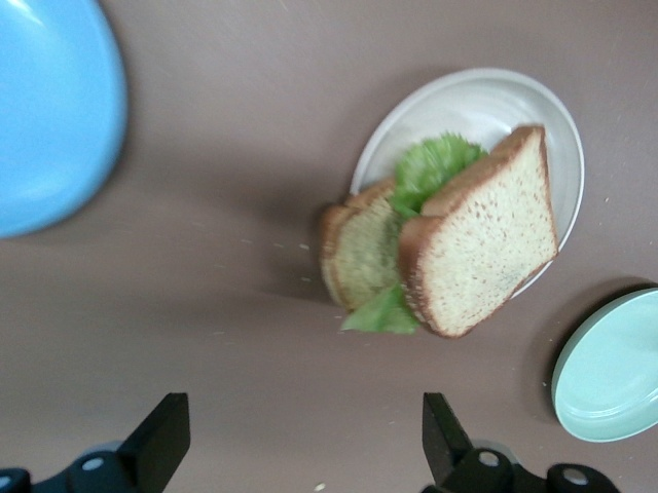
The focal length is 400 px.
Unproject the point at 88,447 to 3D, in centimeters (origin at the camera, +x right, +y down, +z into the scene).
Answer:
(-21.8, 17.6, 35.3)

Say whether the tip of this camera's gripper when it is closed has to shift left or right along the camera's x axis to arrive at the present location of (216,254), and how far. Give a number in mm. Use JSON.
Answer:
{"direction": "left", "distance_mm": 81}

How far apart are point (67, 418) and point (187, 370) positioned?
0.109 meters

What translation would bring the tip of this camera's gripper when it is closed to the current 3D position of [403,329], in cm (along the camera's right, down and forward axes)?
(6.5, -0.2, 14.2)

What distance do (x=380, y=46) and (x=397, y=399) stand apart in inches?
12.77

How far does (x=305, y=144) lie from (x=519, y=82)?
0.548 feet

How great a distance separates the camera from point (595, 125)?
340 mm

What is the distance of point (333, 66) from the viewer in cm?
28.1

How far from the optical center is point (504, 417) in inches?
17.74

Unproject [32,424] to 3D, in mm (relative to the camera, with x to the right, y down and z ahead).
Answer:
(-253, 147, 334)

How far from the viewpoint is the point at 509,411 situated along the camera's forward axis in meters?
0.449

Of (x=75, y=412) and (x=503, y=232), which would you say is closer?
(x=503, y=232)

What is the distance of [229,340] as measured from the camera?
343 mm

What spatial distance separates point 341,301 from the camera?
303 mm

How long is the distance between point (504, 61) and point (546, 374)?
332mm

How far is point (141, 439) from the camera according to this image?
4.57 inches

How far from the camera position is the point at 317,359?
0.369 m

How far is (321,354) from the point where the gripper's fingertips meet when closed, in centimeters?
20.7

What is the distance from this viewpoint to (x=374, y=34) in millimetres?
279

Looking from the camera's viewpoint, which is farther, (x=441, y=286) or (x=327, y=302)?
(x=327, y=302)

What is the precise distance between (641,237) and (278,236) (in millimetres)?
361

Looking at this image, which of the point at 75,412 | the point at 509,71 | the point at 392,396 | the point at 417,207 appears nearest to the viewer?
the point at 417,207

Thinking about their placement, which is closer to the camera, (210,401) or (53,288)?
(53,288)

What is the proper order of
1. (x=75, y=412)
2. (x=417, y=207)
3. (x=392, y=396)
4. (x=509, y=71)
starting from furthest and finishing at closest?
(x=392, y=396) → (x=75, y=412) → (x=509, y=71) → (x=417, y=207)

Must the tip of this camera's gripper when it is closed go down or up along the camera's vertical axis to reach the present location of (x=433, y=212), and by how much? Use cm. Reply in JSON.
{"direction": "up", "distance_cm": 8.7}

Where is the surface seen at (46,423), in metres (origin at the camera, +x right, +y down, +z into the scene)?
(-0.243, 0.147, 0.336)

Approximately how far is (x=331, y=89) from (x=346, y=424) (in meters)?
0.318
